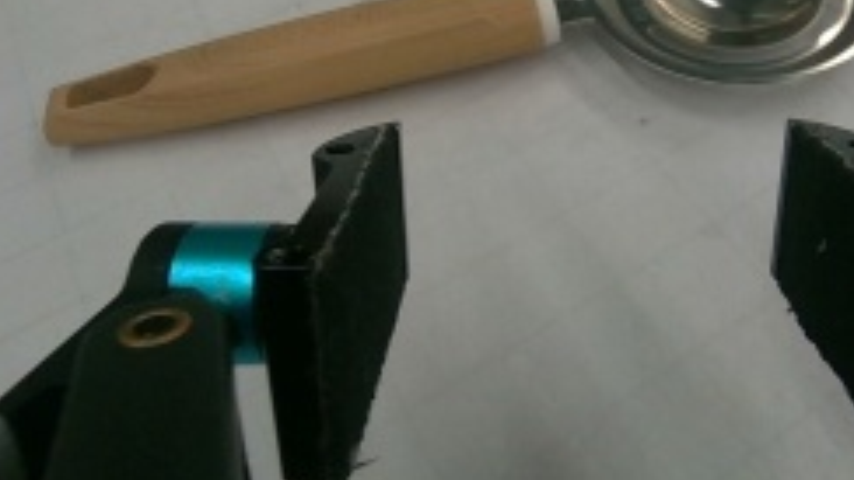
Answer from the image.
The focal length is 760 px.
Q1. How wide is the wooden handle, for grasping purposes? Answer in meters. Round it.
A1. About 0.02 meters

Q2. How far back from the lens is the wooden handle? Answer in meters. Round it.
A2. About 0.17 meters

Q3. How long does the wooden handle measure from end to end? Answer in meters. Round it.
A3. About 0.12 meters

